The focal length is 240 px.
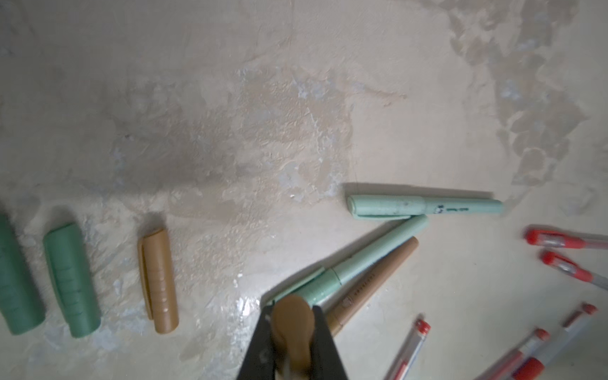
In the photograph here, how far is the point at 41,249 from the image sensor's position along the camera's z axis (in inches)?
4.83

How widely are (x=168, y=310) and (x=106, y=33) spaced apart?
14.3 centimetres

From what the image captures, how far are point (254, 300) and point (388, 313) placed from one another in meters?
0.11

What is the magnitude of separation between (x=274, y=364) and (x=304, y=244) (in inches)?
3.77

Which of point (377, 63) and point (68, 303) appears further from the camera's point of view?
point (377, 63)

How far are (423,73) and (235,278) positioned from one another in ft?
0.60

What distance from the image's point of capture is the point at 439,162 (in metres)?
0.19

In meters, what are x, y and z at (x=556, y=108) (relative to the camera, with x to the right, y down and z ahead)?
(0.216, -0.065, 0.214)

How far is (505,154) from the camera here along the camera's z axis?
206mm

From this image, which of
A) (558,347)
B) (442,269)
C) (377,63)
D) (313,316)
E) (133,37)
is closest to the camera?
(313,316)

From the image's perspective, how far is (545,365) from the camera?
0.27m

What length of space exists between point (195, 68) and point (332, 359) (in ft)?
0.47

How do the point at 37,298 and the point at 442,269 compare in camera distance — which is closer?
the point at 37,298

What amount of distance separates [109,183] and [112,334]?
86 millimetres

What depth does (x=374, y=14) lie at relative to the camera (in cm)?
15.4

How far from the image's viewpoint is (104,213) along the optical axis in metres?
0.13

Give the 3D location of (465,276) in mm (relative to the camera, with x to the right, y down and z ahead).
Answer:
(140, 70, 216)

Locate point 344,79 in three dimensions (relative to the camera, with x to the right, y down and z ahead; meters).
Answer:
(0.026, -0.068, 0.155)

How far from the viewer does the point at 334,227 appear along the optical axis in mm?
171

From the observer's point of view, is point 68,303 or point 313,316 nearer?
point 313,316

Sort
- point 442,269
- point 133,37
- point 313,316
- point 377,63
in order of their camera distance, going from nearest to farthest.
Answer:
point 313,316 < point 133,37 < point 377,63 < point 442,269

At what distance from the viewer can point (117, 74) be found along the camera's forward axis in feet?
0.39

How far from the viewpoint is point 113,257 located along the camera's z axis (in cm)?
13.3
